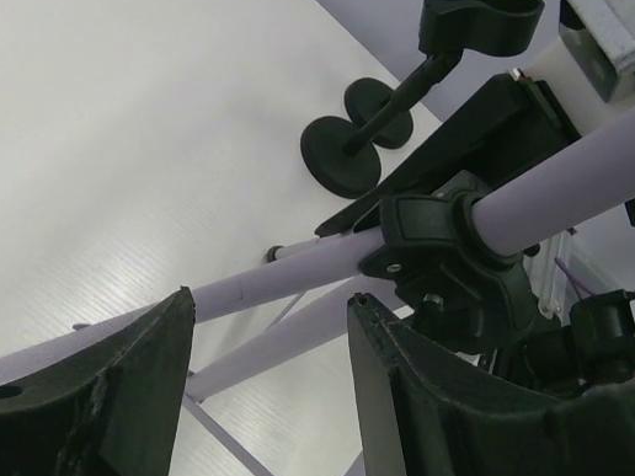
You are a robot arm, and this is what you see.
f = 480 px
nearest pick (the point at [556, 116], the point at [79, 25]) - the point at [556, 116]
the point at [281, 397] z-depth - 41.4 centimetres
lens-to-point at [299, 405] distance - 42.1 centimetres
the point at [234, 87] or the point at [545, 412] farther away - the point at [234, 87]
